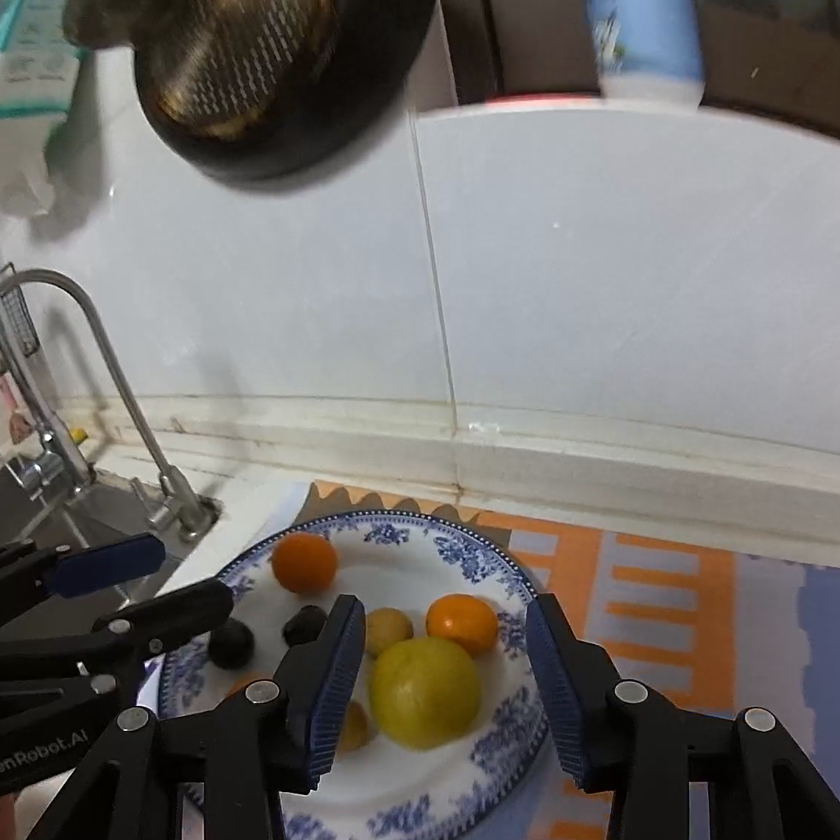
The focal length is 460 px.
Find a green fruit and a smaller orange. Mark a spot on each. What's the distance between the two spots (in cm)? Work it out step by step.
Green fruit: pixel (387, 626), depth ~ 21.1 cm
Smaller orange: pixel (465, 620), depth ~ 20.8 cm
Gap across the image ~ 3.8 cm
Depth gap = 21.1 - 20.8 = 0.3 cm
Total distance = sqrt(gap across the image**2 + depth gap**2) = sqrt(3.8**2 + 0.3**2) = 3.8 cm
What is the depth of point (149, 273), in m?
0.309
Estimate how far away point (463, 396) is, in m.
0.291
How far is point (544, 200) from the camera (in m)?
0.193
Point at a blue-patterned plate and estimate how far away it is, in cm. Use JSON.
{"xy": [387, 802], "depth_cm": 15.8}
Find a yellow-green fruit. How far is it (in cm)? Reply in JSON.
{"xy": [424, 683], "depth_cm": 16.6}
